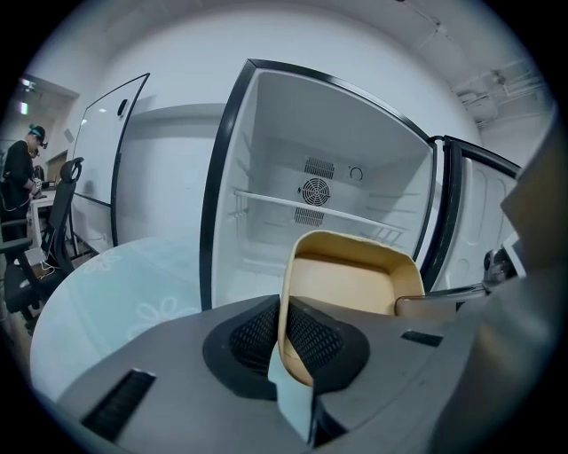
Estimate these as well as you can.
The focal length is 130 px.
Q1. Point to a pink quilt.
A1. The camera can't see the pink quilt from here.

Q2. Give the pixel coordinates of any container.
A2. x=350, y=279

